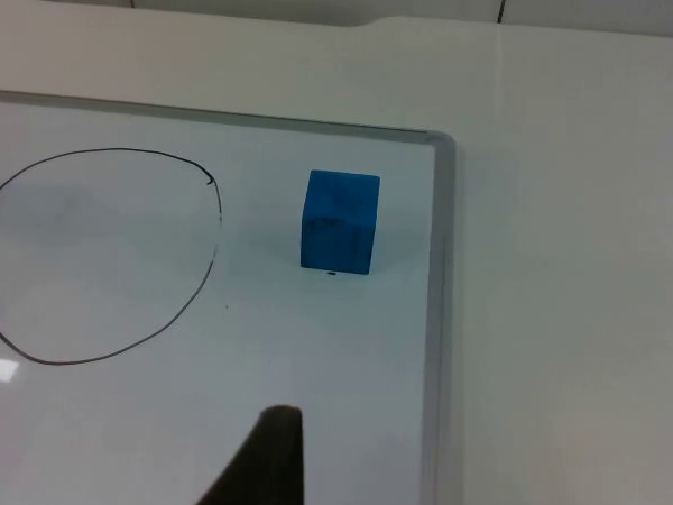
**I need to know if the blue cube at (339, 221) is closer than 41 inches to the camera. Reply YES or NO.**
YES.

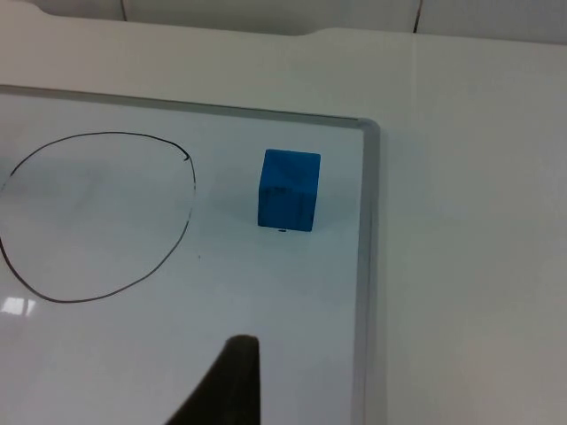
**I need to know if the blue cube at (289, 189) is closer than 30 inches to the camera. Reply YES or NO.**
YES.

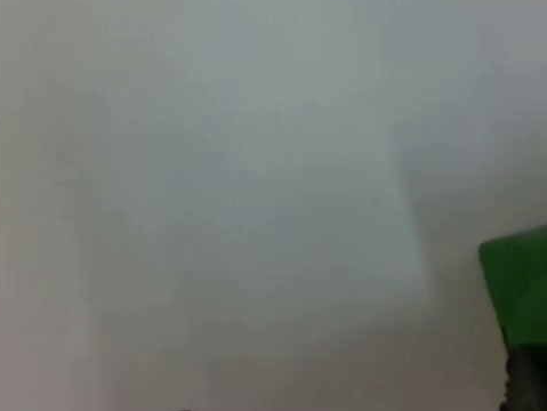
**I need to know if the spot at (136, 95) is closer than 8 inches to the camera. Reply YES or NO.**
YES.

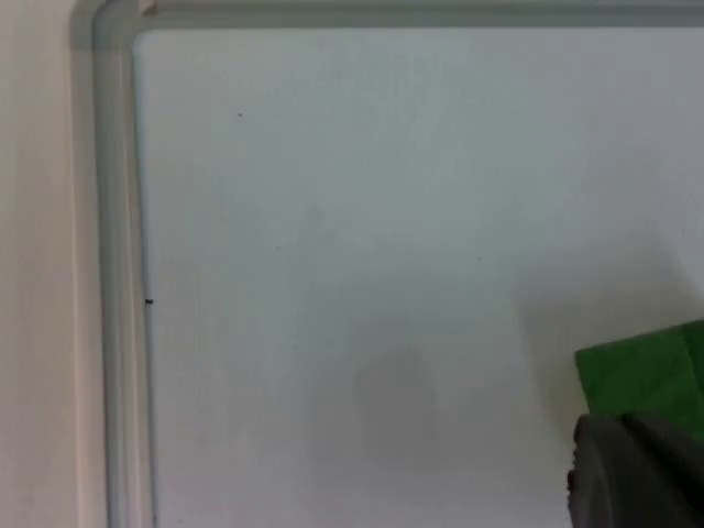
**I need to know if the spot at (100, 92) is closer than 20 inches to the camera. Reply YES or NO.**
YES.

